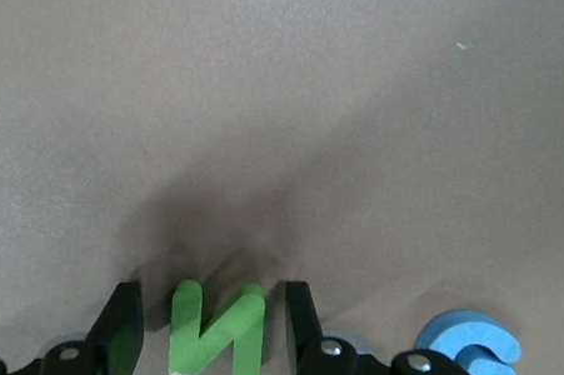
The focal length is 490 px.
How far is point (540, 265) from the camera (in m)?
0.160
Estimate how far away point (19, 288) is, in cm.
15.8
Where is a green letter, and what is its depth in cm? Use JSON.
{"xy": [236, 324], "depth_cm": 15.4}
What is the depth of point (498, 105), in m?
0.154
